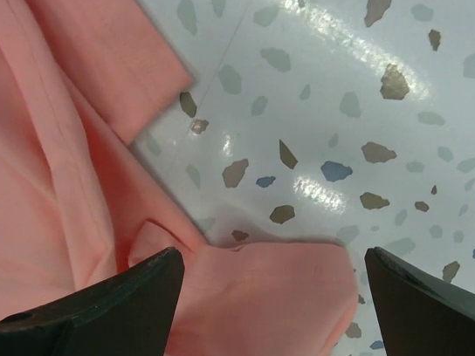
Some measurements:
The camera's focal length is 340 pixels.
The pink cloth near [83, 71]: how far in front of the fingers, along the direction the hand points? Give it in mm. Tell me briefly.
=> Close to 79 mm.
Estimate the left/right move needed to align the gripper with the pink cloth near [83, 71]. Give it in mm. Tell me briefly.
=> 94 mm to the left, approximately.
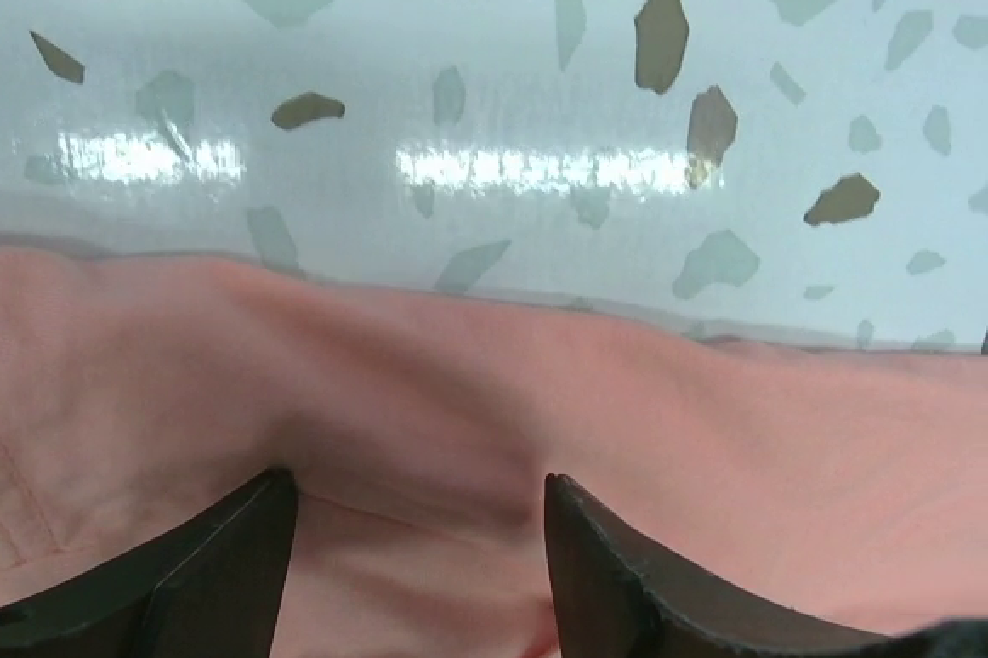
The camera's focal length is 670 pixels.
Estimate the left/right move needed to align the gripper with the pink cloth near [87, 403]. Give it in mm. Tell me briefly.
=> 63 mm to the left, approximately.
